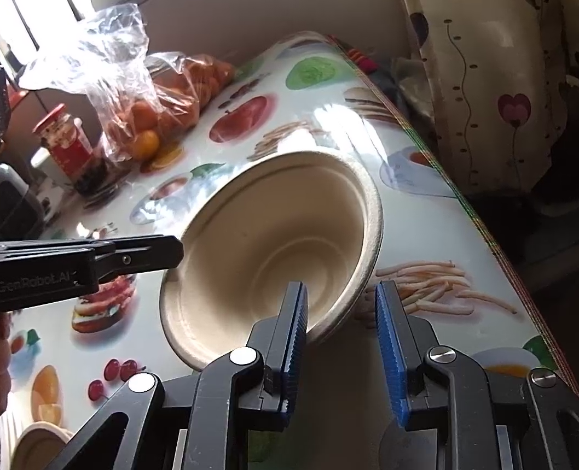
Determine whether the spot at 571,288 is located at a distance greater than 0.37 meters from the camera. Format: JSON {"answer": true}
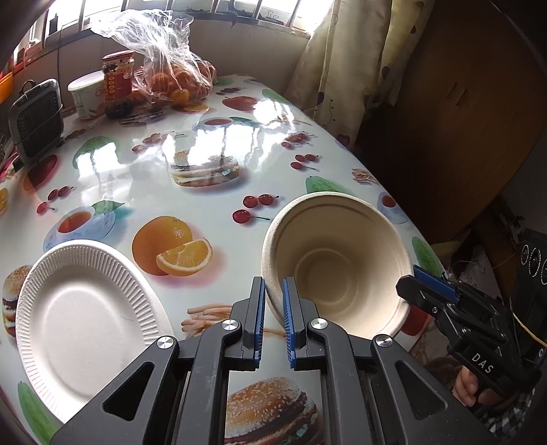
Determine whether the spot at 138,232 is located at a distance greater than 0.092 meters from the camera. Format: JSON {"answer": true}
